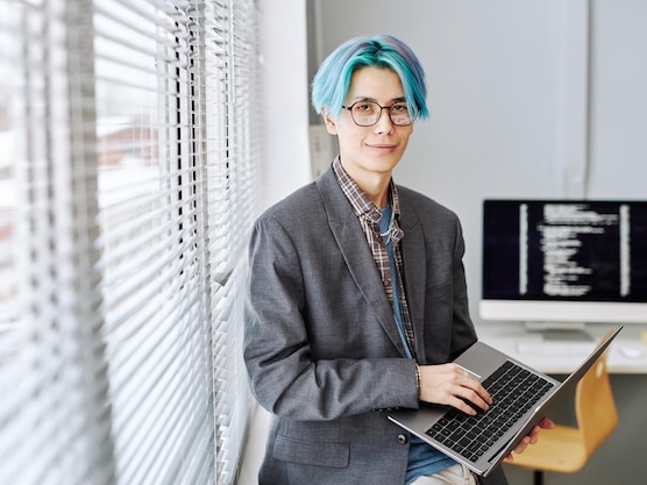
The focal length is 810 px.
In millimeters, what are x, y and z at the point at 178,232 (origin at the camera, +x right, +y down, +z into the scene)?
(-210, -15, 1173)

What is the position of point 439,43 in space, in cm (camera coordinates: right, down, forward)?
(42, -73, 295)

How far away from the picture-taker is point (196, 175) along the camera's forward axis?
136 centimetres

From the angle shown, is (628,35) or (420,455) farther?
(628,35)

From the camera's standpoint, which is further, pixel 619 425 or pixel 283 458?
pixel 619 425

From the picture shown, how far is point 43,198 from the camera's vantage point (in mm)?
647

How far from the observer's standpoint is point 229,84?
171cm

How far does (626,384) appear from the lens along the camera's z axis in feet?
10.2

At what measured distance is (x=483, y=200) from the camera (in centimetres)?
278

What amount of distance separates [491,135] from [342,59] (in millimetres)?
1685

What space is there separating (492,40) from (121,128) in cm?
225

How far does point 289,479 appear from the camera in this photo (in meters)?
1.41

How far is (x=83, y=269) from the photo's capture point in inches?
27.5

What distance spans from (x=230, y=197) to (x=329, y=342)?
45 cm

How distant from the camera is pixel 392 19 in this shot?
2949 mm

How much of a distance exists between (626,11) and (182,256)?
229cm

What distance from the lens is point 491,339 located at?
2.81 m

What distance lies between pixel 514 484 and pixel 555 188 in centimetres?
115

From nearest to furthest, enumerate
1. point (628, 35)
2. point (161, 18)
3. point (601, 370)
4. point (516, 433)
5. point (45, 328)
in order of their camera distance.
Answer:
point (45, 328) → point (161, 18) → point (516, 433) → point (601, 370) → point (628, 35)

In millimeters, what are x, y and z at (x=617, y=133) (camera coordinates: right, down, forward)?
(1086, -404, 2976)

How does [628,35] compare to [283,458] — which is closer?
[283,458]

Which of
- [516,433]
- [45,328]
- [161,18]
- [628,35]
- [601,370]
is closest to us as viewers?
[45,328]

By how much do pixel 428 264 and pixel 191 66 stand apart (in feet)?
1.92
